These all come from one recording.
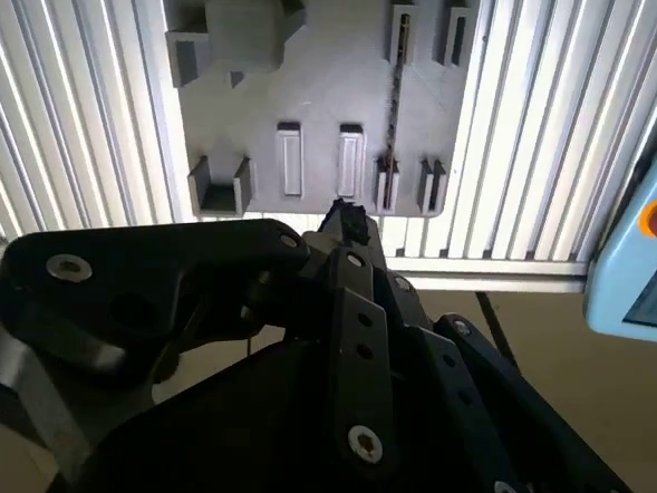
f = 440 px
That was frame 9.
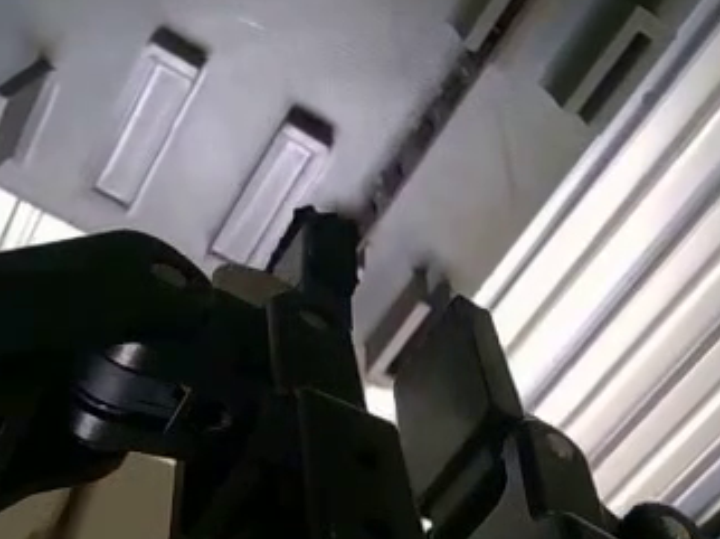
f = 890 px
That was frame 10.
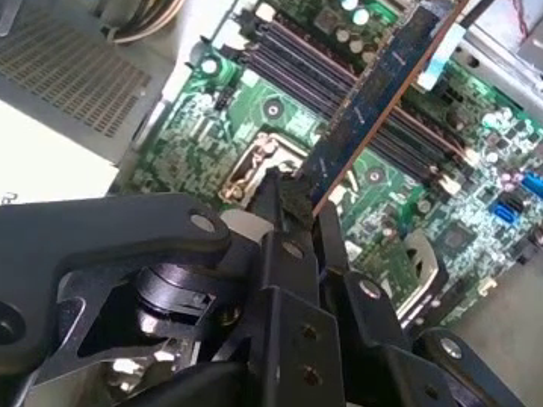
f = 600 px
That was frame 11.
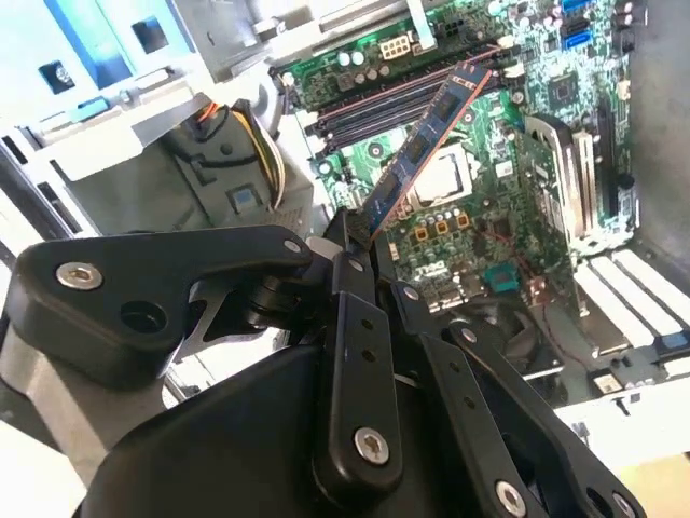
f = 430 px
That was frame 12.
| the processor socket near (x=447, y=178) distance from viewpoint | 349 mm |
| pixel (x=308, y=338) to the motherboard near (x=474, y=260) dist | 321 mm |
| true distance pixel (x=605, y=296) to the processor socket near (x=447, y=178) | 163 mm |
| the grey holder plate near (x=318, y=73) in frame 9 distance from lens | 314 mm |
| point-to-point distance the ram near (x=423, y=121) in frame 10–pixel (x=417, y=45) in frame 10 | 24 mm |
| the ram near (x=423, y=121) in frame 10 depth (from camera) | 290 mm |
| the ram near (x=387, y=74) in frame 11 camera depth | 150 mm |
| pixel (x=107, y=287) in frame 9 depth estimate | 71 mm |
